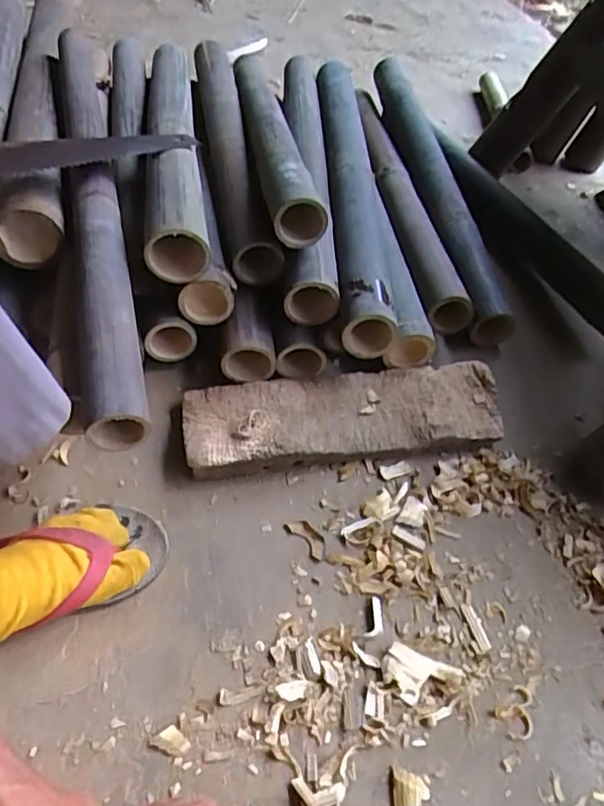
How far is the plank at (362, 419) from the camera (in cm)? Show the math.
Edges: (181, 436), (497, 399)
Actual size ≈ 34.7 cm
Apparent size = √((497 − 181)² + (436 − 399)²) = 318 px
Focal length ≈ 590 px
Depth = focal length × actual size / apparent size = 590 × 34.7 / 318 = 64.4 cm
